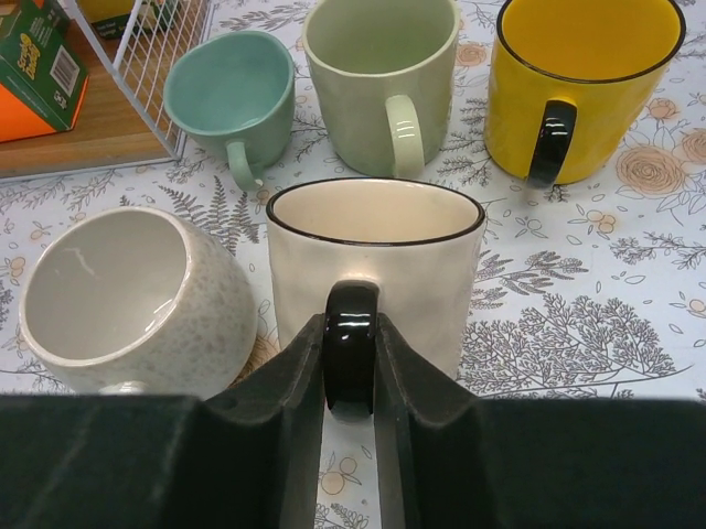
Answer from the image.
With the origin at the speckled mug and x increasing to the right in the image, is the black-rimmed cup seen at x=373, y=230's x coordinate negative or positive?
positive
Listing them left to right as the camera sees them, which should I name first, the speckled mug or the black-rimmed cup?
the speckled mug
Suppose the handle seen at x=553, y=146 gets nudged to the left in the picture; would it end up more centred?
yes
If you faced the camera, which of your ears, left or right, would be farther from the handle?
right
